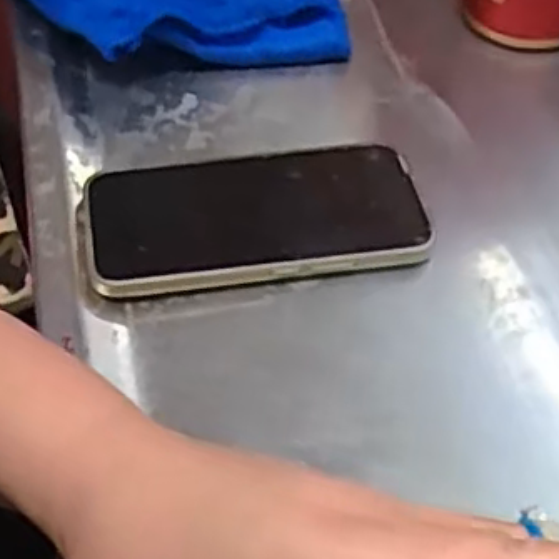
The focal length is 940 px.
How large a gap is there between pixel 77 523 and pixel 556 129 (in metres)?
0.348

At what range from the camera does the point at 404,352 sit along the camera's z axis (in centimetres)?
40.5

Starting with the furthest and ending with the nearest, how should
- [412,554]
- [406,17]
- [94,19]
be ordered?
[406,17]
[94,19]
[412,554]

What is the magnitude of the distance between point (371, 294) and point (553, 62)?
0.202 meters

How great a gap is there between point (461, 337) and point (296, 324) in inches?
2.76

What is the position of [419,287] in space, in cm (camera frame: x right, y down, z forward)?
(6.2, 0.4, 42.1)

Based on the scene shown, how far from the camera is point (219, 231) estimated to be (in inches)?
16.64

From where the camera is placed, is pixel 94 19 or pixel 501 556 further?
pixel 94 19

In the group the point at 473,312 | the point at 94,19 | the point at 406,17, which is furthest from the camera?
the point at 406,17

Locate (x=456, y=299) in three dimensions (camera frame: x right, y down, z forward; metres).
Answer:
(0.077, 0.009, 0.416)

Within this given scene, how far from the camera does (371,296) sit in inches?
16.55

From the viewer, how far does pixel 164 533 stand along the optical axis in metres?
0.233

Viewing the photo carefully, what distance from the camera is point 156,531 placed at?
23.4 centimetres

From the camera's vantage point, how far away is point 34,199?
1.459 feet

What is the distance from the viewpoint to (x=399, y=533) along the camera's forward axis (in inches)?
9.01

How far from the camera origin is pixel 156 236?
0.419 m

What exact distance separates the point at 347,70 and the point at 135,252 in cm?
17.8

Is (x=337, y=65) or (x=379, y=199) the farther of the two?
(x=337, y=65)

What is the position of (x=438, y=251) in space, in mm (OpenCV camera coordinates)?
(71, -13, 431)

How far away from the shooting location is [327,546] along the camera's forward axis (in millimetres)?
226

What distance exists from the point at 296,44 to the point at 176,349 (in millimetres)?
197

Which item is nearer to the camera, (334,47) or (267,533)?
(267,533)
